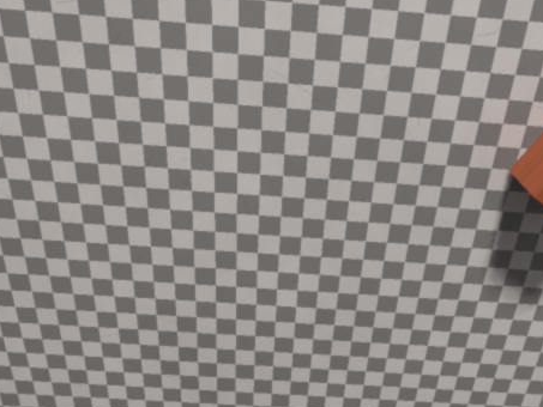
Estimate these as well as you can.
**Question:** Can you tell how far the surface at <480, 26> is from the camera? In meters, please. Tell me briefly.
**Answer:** The z-distance from the camera to the surface at <480, 26> is 0.18 m.

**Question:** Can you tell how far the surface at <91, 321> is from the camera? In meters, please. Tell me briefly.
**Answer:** The z-distance from the camera to the surface at <91, 321> is 0.25 m.

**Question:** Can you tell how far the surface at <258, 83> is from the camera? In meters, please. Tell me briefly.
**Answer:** The z-distance from the camera to the surface at <258, 83> is 0.20 m.

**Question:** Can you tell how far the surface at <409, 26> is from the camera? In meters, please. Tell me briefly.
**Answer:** The z-distance from the camera to the surface at <409, 26> is 0.18 m.

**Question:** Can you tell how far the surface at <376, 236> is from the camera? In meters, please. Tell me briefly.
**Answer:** The z-distance from the camera to the surface at <376, 236> is 0.22 m.

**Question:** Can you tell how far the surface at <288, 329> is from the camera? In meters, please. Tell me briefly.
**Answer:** The z-distance from the camera to the surface at <288, 329> is 0.25 m.

